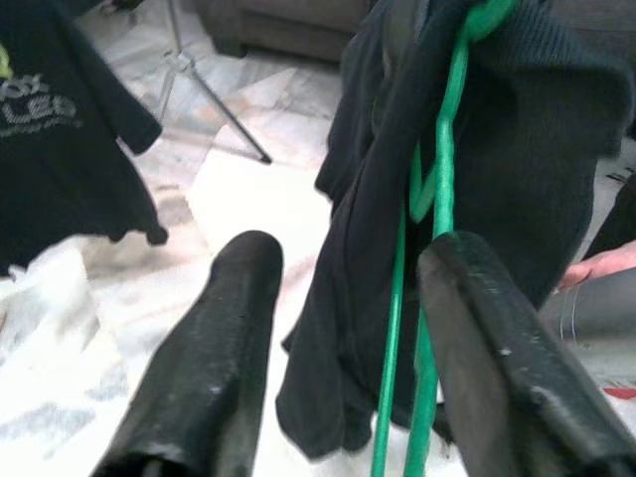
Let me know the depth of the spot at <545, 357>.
It's roughly 6.1 cm from the lens.
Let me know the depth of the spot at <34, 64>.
It's roughly 55.4 cm from the lens.
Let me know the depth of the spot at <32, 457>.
It's roughly 76.0 cm from the lens.
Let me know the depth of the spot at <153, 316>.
It's roughly 92.6 cm from the lens.
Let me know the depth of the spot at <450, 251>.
It's roughly 8.6 cm from the lens.
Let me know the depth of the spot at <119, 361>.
It's roughly 86.7 cm from the lens.
